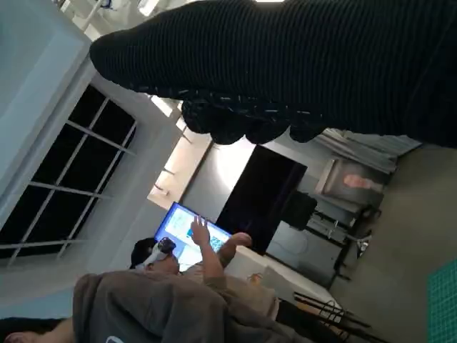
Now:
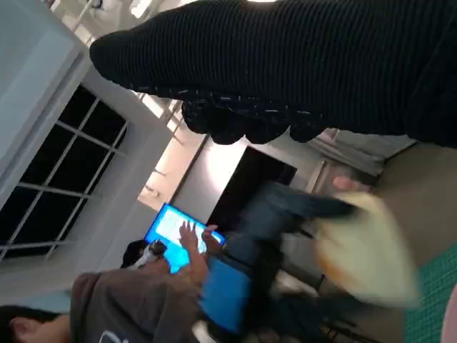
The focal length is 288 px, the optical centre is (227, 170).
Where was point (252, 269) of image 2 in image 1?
moved
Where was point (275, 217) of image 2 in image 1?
moved
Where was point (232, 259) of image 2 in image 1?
moved
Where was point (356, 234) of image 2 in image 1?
moved
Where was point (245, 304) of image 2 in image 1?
moved
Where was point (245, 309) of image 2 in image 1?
moved
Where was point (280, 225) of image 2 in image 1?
moved
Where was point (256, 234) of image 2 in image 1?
moved
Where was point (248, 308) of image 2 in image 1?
moved
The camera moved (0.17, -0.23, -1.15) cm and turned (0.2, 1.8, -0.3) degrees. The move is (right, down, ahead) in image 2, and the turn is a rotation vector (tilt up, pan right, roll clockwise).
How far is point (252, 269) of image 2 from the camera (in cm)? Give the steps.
Match in image 1: it moved, so can't triangulate
Depth by eye: about 20.4 cm
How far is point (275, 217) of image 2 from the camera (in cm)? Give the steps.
Match in image 1: it moved, so can't triangulate
Depth by eye: about 20.0 cm
